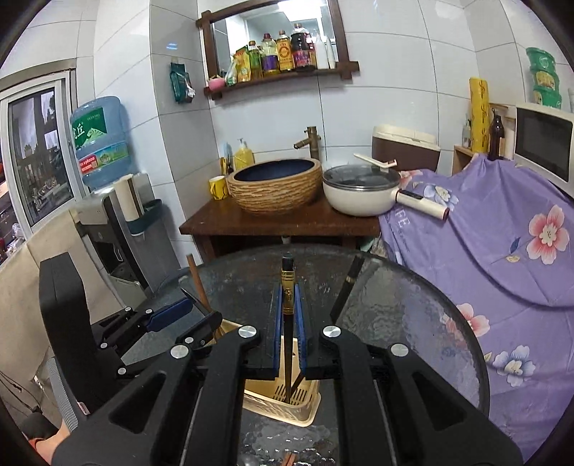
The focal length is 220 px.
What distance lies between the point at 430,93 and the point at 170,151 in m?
1.254

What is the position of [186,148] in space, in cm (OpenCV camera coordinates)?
(-47.0, -39.1, 91.1)

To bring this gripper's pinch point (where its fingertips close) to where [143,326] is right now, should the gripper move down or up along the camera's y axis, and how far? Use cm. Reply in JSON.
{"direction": "down", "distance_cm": 5.1}

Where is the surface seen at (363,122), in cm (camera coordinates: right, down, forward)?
(37.3, -52.7, 93.3)

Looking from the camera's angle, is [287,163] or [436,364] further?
[287,163]

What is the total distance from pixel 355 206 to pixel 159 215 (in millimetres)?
795

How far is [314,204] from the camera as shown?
0.870 metres

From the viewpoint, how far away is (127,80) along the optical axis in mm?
627

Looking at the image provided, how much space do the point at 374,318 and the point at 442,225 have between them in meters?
0.400

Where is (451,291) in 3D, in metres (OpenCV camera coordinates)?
(0.473, 0.172, 0.488)

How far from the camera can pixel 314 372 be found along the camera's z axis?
6.6cm

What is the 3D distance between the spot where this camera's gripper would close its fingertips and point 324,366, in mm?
66

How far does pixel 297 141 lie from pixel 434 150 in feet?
2.179

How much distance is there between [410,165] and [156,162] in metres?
1.072

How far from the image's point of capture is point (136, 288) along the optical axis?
0.846 metres

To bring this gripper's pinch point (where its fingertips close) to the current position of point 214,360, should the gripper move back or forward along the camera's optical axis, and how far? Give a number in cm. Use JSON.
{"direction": "back", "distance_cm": 6.5}

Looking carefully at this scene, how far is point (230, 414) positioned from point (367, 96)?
3.753 feet

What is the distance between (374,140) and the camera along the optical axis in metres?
0.828

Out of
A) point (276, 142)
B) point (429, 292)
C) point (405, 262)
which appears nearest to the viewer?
point (429, 292)

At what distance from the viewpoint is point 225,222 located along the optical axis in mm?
854

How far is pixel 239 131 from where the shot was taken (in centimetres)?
108.8

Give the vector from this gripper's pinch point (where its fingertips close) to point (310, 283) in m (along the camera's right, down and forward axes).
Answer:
(0.055, 0.084, 0.375)

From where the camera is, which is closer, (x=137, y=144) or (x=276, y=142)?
(x=137, y=144)

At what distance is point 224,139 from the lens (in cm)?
113.2

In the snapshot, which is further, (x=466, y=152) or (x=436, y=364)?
(x=466, y=152)

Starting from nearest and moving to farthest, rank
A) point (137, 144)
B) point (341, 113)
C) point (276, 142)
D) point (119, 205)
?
1. point (119, 205)
2. point (137, 144)
3. point (341, 113)
4. point (276, 142)

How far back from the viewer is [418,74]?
718 millimetres
